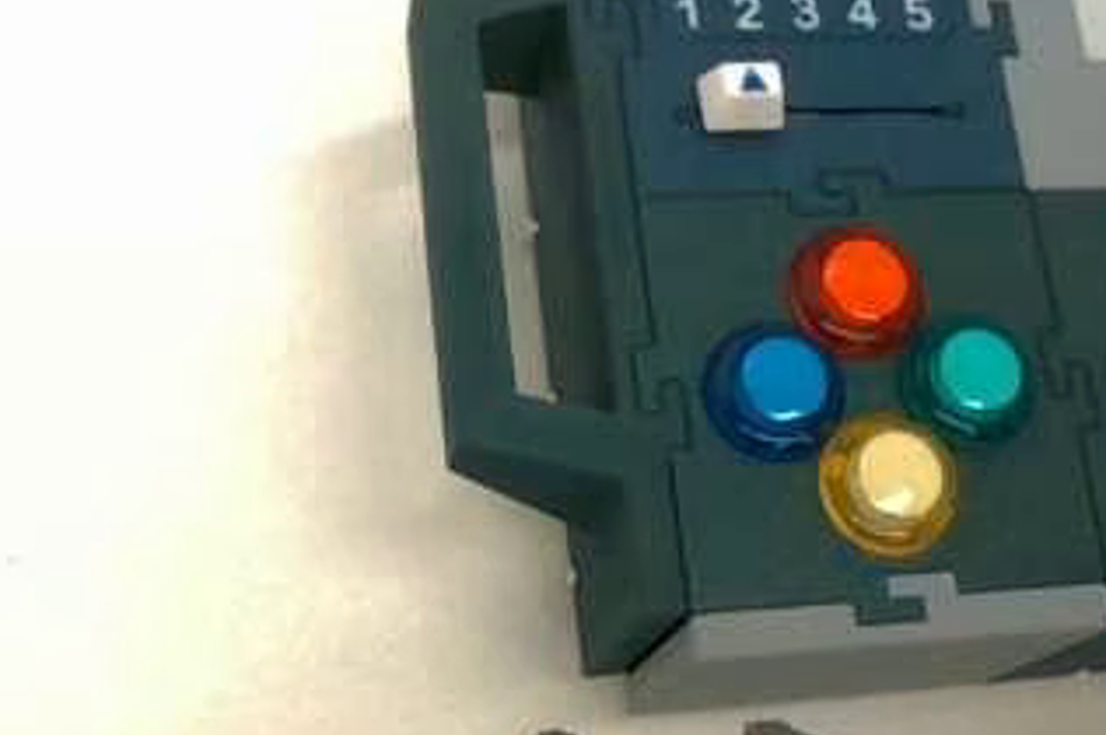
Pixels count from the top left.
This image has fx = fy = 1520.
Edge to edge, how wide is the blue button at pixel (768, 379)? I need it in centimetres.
Just about 3.0 centimetres.
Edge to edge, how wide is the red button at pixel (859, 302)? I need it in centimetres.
Just about 2.9 centimetres.
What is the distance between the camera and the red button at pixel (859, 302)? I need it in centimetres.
It's about 34.7 centimetres away.
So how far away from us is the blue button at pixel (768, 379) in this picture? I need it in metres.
0.337 metres or so.
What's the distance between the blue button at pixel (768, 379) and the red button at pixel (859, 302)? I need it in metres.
Straight line: 0.031 metres.
